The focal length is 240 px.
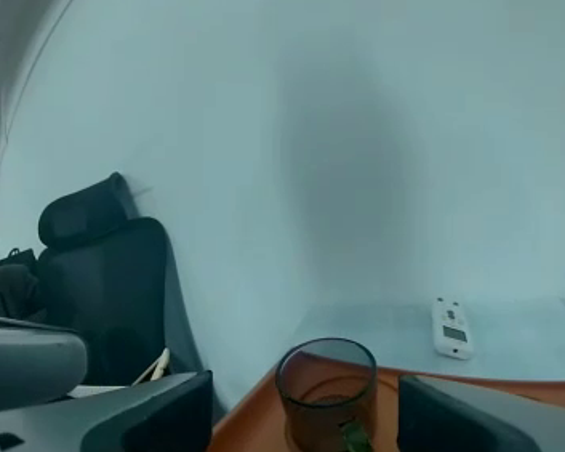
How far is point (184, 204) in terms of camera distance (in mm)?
538

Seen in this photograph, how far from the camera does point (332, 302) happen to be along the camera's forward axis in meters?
0.42

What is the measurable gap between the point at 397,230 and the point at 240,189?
0.950ft

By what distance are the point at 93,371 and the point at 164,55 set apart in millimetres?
853

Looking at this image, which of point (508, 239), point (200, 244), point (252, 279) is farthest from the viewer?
point (200, 244)

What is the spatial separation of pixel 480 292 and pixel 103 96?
1050 mm

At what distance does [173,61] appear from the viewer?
1.610 feet

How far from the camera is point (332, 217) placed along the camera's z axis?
393 millimetres

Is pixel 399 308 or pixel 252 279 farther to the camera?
pixel 252 279

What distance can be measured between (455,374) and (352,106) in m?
0.38

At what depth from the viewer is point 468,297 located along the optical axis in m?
0.31

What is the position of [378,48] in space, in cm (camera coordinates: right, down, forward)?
(13.7, -27.2, 31.6)

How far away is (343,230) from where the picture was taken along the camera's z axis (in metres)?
0.39

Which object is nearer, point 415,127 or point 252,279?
point 415,127

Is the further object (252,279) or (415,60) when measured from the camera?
(252,279)

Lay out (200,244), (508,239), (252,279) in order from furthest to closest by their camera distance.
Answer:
(200,244) → (252,279) → (508,239)

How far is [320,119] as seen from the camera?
37.5cm

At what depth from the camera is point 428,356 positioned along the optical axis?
0.23 metres

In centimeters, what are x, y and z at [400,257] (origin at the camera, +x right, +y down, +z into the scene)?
(18.6, 4.6, 35.3)

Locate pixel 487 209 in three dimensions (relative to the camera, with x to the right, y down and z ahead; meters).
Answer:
(0.293, -0.034, 0.284)

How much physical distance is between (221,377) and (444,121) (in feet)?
2.55

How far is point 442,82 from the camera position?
28.5 cm

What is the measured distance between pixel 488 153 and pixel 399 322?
281 mm
